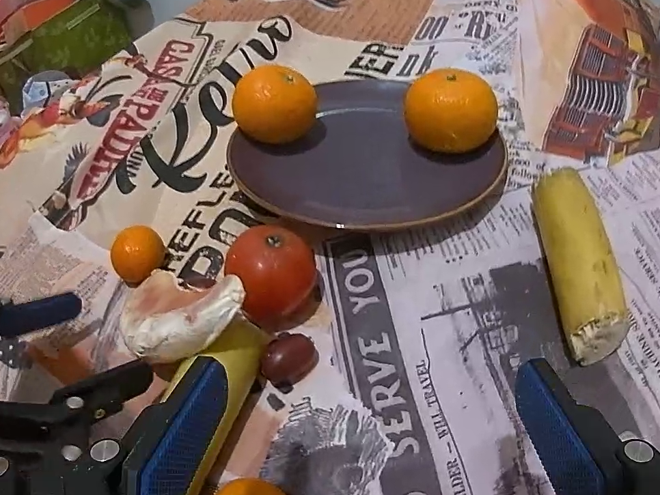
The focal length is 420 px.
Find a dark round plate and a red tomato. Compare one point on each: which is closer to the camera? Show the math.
Dark round plate: at (356, 172), depth ≈ 28.7 cm
Red tomato: at (272, 264), depth ≈ 19.8 cm
Comparison: 19.8 < 28.7
Closer: red tomato
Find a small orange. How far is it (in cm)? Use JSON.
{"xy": [272, 98], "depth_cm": 27.1}
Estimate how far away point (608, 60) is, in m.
0.349
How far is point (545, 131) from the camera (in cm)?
30.7
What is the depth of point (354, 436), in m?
0.175
